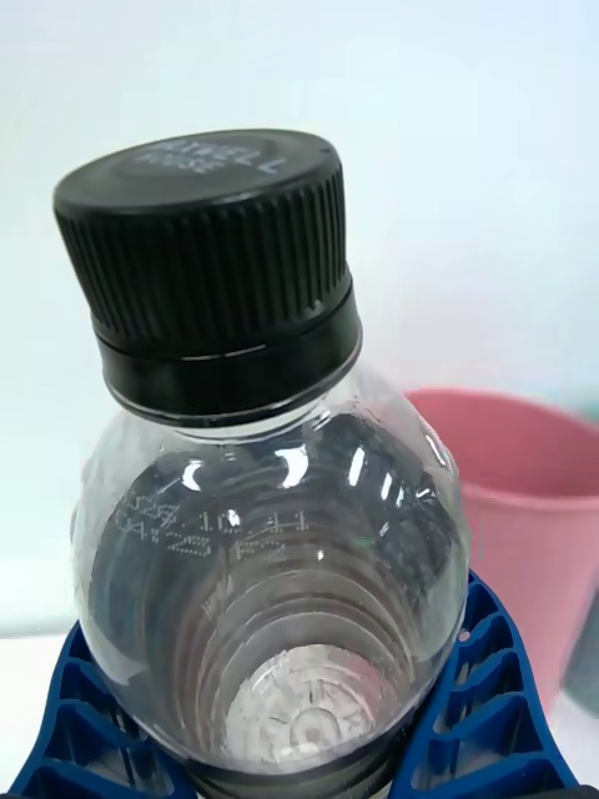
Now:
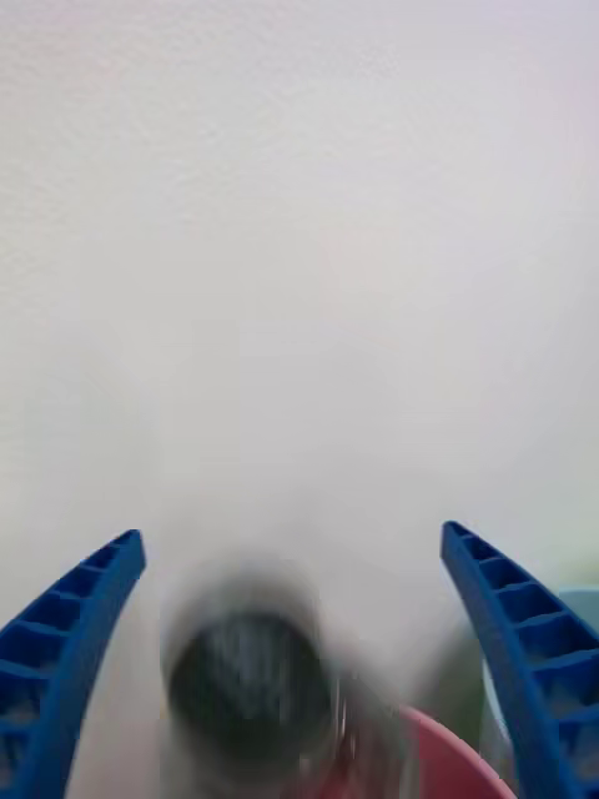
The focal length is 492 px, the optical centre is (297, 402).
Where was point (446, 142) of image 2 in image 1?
out of view
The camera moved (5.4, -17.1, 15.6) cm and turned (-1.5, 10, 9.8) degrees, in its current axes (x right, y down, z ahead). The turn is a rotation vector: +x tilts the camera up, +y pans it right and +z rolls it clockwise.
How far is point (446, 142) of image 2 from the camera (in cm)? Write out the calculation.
Same point in image 1: out of view, so can't triangulate
Depth ≈ 23.5 cm
